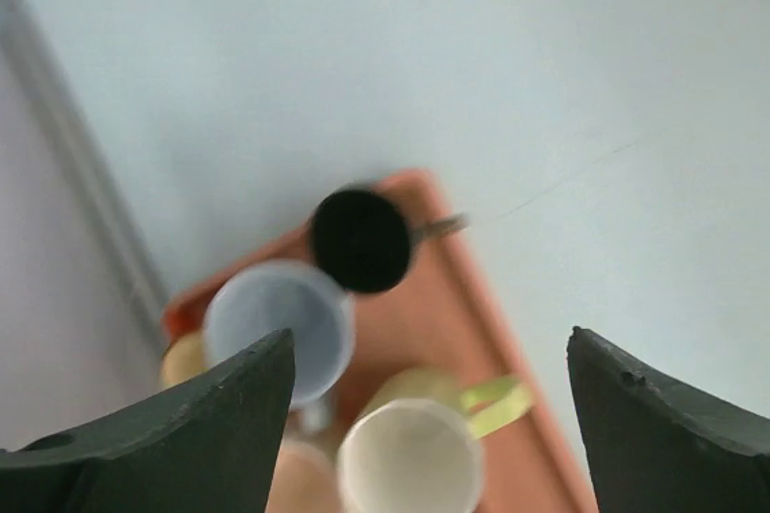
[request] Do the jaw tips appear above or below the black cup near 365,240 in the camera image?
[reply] Below
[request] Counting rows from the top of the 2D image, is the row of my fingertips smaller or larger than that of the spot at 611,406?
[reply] Smaller
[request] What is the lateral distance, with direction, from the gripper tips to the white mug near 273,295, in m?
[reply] Left by 0.097 m
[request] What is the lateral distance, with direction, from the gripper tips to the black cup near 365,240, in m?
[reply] Left by 0.042 m
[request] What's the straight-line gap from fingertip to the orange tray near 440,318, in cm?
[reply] About 26.0 cm
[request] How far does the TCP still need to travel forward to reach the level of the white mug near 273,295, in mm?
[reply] About 117 mm
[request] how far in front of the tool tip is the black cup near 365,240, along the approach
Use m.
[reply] About 0.146 m
